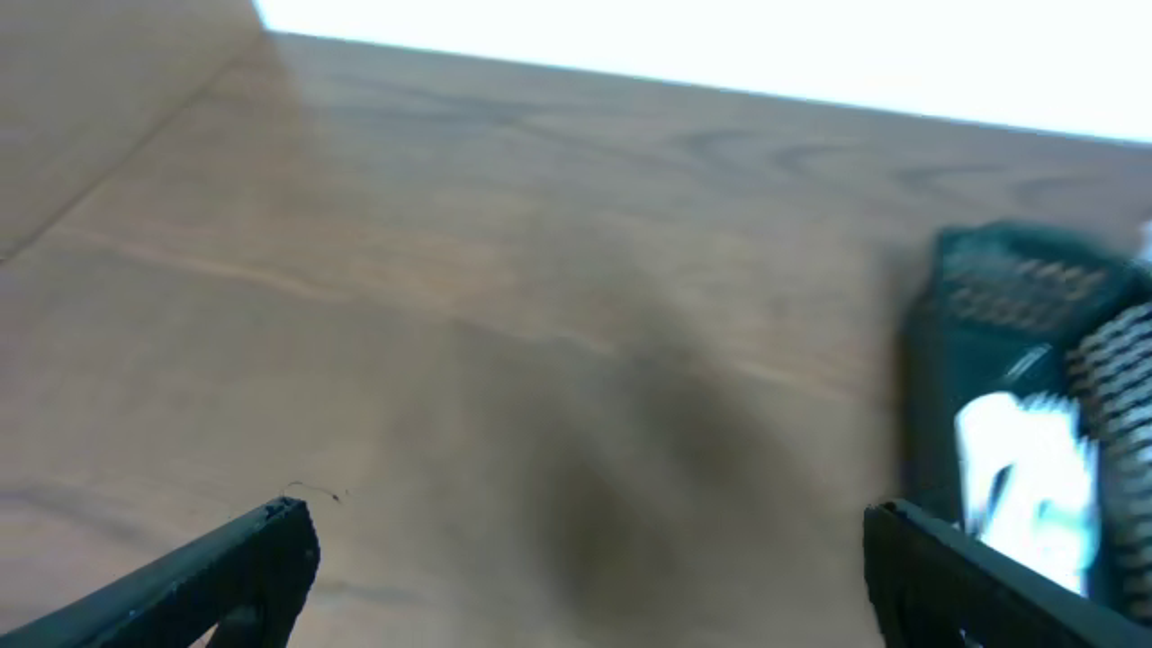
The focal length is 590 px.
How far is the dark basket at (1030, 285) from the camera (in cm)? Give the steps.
Actual size: about 15.5 cm
Edge pixels: (904, 430), (1073, 234)
Size in the image = sqrt((1073 - 904)^2 + (430 - 234)^2) = 259 px
Distance from the camera = focal length * actual size / size in the image = 590 * 15.5 / 259 = 35.3 cm
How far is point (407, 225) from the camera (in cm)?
49.1
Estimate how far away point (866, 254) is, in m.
0.465
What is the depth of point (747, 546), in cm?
33.5
